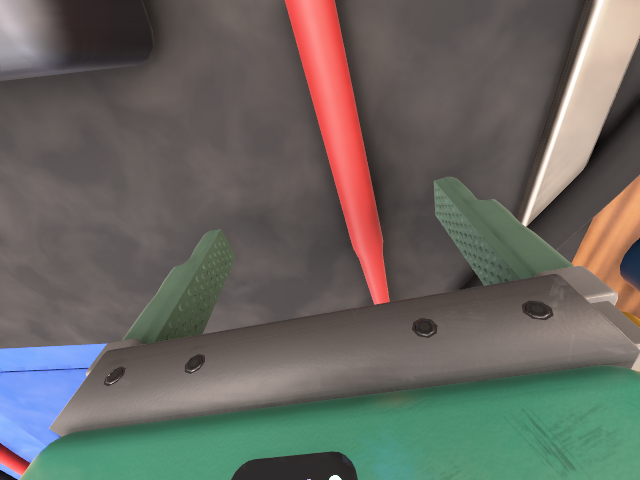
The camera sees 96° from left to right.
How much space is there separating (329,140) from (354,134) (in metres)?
0.013

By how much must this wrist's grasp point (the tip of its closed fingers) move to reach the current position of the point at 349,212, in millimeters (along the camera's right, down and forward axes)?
(14, -6, 12)

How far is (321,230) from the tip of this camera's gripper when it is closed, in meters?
0.040

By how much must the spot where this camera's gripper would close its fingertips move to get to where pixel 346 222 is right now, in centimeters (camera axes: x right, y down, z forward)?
(1.3, -0.1, 2.1)

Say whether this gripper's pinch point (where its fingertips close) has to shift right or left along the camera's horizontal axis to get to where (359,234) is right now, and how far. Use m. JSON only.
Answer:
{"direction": "right", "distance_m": 0.020}

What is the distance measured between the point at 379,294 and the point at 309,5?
0.537 ft

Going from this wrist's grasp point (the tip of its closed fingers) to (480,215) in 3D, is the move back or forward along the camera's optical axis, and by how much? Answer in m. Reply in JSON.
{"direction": "back", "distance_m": 0.048}

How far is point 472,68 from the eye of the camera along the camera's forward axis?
14.0 centimetres

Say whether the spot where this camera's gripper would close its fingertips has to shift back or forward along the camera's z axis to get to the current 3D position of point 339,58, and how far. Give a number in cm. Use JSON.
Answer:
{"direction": "back", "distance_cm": 2.8}

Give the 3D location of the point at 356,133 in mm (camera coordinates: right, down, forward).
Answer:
(18, -52, 142)

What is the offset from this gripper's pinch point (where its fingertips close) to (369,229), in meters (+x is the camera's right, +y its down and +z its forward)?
(0.026, 0.004, 0.016)

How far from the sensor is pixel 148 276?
8.55 inches

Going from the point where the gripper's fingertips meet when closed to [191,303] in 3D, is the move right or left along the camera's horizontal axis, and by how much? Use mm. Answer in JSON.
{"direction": "left", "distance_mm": 55}

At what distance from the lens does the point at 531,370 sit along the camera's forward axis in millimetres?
47

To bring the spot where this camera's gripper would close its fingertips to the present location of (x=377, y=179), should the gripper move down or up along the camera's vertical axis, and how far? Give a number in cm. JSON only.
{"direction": "up", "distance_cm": 2.7}

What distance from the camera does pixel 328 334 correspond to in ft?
0.203

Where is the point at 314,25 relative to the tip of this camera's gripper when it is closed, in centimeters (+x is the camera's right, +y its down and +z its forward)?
(-0.6, -7.7, -3.6)

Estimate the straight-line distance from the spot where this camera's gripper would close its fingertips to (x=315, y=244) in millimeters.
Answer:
48

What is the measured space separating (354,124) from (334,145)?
0.014 m

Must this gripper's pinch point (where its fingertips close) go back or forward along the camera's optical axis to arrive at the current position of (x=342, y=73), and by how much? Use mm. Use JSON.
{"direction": "back", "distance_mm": 25}
